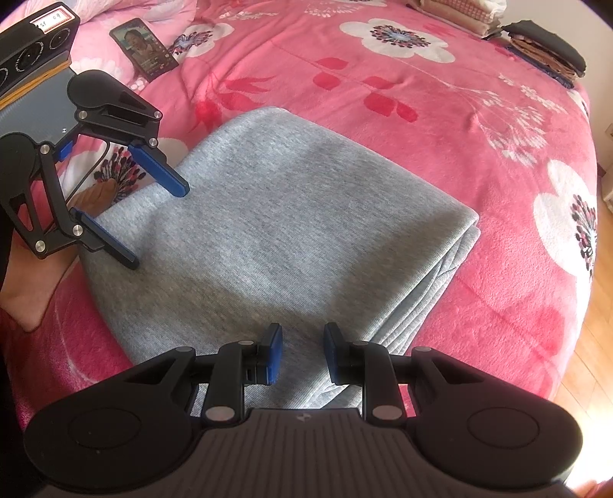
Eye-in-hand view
The z-distance from the camera to the spot at (271, 111) is 23.3 centimetres.
Comparing the spot at (251, 34) and the spot at (121, 67), the smaller distance from the camera belongs to the spot at (121, 67).
Looking through the camera, the spot at (271, 132) is about 21.8 centimetres away.
The spot at (325, 113) has a depth from the camera of 29.7 centimetres.
The spot at (521, 267) is at a depth of 20.8 centimetres.
The z-distance from the camera to the spot at (102, 281) is 16.1 centimetres.
